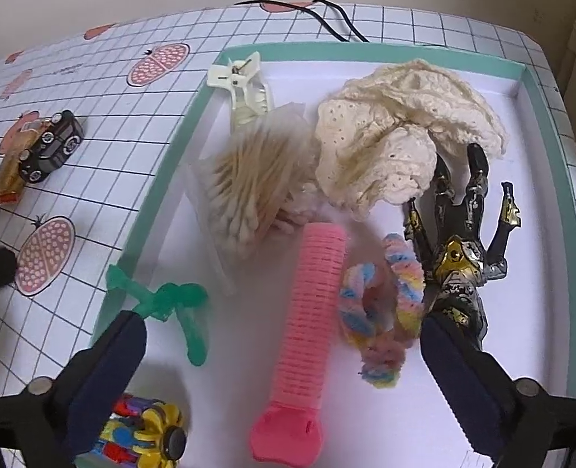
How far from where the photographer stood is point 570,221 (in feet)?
0.434

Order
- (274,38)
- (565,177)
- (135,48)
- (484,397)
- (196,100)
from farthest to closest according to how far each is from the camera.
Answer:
(135,48), (274,38), (196,100), (565,177), (484,397)

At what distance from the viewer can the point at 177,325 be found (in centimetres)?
17.3

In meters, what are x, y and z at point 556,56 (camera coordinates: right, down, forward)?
(0.350, -0.222, 0.296)

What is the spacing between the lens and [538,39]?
0.293 metres

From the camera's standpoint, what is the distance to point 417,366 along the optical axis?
144 mm

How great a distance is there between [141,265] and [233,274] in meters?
0.053

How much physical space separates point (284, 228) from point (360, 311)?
0.220 feet

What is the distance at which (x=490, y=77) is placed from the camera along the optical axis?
0.645 ft

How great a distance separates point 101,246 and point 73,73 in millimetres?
285

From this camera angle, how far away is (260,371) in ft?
0.512

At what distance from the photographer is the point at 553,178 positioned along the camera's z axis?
15.1cm

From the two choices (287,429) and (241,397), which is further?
(241,397)

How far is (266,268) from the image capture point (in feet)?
0.587

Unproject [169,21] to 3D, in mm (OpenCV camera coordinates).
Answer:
(-143, -255, 339)

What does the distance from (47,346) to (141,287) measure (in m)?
0.106

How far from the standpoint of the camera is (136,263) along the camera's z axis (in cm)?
17.6

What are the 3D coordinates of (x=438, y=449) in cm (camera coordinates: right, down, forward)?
(6.9, 10.0, 12.4)

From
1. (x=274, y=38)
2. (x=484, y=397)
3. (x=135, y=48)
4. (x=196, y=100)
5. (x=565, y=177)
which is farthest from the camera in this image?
(x=135, y=48)

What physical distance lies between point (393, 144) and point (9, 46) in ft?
3.099

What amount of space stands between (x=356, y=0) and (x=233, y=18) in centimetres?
16.1

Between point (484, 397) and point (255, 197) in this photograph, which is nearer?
point (484, 397)

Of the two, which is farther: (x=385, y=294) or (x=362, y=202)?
(x=362, y=202)
